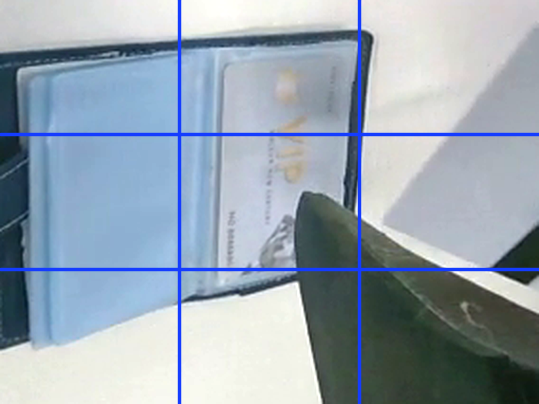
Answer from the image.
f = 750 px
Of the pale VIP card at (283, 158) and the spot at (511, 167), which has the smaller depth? The spot at (511, 167)
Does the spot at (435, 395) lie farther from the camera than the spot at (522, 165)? No
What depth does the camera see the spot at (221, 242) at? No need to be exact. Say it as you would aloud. Twenty-nine centimetres
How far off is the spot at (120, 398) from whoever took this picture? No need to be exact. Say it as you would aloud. Thirty centimetres
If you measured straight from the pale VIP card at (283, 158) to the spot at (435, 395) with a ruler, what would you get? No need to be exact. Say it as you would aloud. Twenty-two centimetres
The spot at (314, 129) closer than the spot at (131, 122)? No
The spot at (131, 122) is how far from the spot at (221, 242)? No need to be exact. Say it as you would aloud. Seven centimetres
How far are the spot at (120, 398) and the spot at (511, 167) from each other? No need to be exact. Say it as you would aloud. Seventeen centimetres
